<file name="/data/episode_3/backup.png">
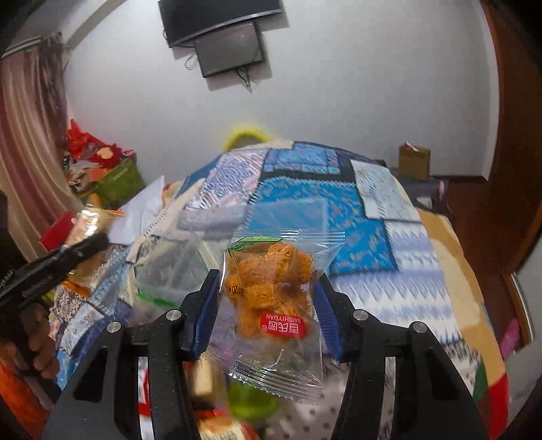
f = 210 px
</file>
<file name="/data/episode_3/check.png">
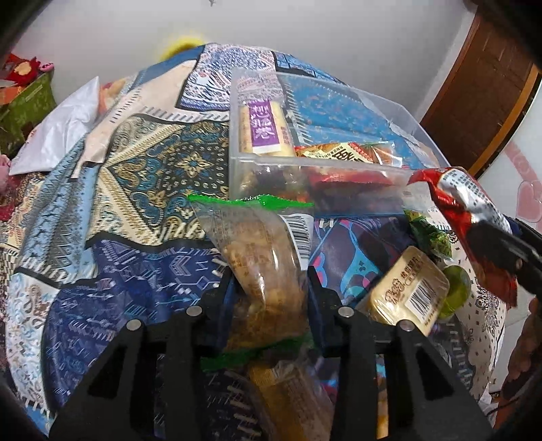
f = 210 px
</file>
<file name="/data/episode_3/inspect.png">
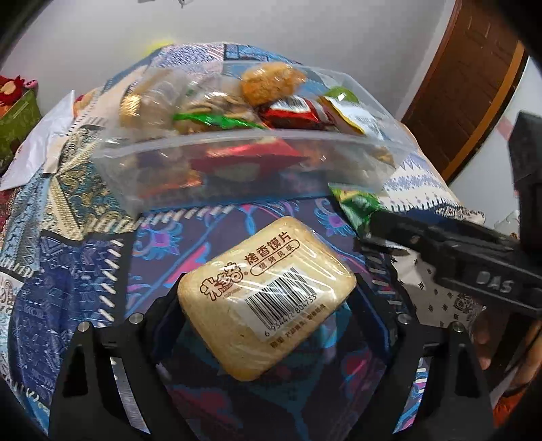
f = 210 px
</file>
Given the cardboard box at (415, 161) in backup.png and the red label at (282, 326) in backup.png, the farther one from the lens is the cardboard box.
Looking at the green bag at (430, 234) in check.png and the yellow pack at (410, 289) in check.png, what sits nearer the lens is the yellow pack.
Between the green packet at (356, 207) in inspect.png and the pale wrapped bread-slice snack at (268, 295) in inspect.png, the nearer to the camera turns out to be the pale wrapped bread-slice snack.
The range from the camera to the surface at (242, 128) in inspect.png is 151 mm.
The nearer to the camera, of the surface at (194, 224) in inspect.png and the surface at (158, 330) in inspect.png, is the surface at (158, 330) in inspect.png.
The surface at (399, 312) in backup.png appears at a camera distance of 192 mm.
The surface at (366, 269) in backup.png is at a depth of 257 mm.
